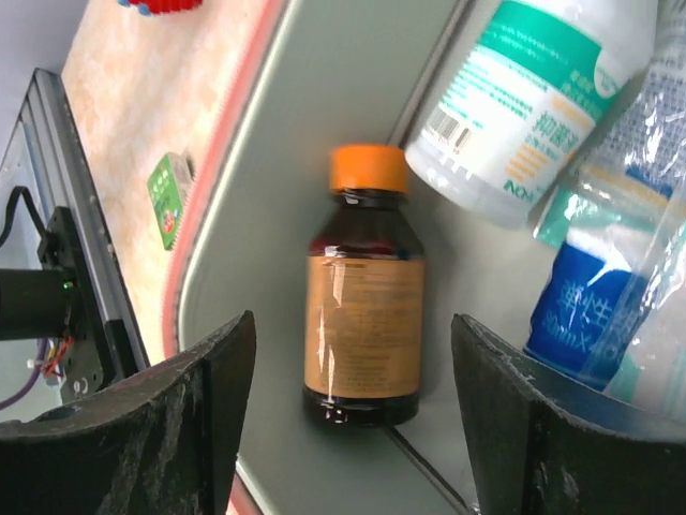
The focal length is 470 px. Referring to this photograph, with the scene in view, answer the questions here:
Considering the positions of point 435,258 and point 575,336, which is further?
point 435,258

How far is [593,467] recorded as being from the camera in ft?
0.19

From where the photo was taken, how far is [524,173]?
12.9cm

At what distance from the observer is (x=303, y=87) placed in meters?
0.16

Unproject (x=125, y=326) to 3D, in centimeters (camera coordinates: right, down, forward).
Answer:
(-18.6, 5.9, 40.5)

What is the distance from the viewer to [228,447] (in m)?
0.12

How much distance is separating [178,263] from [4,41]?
536mm

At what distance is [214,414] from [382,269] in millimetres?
75

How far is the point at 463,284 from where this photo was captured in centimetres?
17.7

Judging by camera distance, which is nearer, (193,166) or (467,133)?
(467,133)

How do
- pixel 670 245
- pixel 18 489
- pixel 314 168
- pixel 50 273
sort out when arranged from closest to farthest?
pixel 18 489 < pixel 670 245 < pixel 314 168 < pixel 50 273

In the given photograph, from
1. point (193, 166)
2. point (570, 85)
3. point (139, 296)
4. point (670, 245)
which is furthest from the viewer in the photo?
point (139, 296)

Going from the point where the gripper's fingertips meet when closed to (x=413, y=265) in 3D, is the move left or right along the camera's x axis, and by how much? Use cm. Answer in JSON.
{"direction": "right", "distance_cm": 2.2}

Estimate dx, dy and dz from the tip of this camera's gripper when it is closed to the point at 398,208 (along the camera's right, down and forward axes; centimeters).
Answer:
(1.7, -4.0, 2.3)

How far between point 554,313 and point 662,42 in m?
0.08

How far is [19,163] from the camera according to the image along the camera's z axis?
1.898ft

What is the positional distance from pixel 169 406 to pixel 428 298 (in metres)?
0.12

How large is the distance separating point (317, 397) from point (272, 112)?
10.0 centimetres

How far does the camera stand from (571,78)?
0.387 feet

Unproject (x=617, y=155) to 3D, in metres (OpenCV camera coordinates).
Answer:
(0.081, -0.030, 0.131)

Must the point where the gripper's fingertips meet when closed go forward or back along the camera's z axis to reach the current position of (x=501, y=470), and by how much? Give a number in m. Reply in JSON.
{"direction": "back", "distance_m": 0.053}

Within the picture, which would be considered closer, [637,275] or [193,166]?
[637,275]

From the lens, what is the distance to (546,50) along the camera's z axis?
0.386ft

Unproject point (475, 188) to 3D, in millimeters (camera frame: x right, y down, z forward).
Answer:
(38, -20, 132)

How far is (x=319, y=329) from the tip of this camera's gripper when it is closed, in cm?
2.1

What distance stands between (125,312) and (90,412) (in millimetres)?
357

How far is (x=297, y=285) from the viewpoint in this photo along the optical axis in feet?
0.70
